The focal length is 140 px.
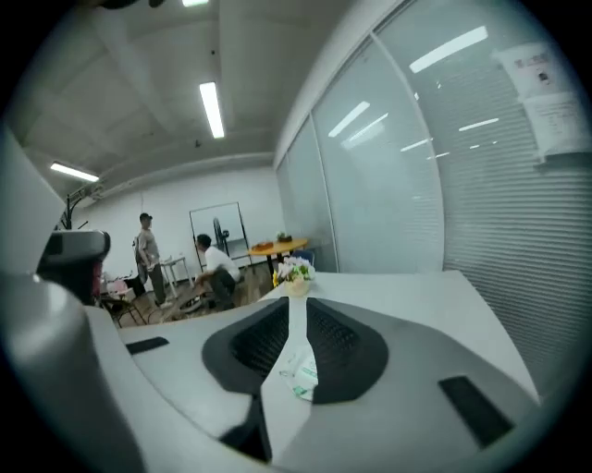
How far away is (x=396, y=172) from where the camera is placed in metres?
0.738

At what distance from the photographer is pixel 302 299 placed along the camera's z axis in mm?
653

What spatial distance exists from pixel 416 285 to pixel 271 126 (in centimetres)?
403.5

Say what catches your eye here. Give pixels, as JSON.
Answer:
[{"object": "pack", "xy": [302, 373]}]

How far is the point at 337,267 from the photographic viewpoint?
5.639 ft

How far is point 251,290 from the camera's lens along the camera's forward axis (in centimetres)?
250.8

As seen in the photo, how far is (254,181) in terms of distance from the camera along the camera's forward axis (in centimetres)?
360.7

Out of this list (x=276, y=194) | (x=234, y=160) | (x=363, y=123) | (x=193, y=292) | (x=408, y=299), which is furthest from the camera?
(x=276, y=194)

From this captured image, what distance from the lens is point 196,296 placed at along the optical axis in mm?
2069

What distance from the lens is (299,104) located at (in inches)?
61.06

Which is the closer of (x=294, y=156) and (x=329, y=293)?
(x=329, y=293)

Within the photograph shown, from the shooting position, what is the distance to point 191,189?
123.84 inches

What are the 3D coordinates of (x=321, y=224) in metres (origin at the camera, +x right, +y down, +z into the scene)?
(0.313, -0.124, 1.864)

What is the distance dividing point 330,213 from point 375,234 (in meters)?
0.640

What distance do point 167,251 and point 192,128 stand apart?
322.5 cm

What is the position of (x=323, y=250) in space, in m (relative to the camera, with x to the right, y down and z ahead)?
(0.362, 0.255, 1.992)

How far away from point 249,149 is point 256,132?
1.613 ft
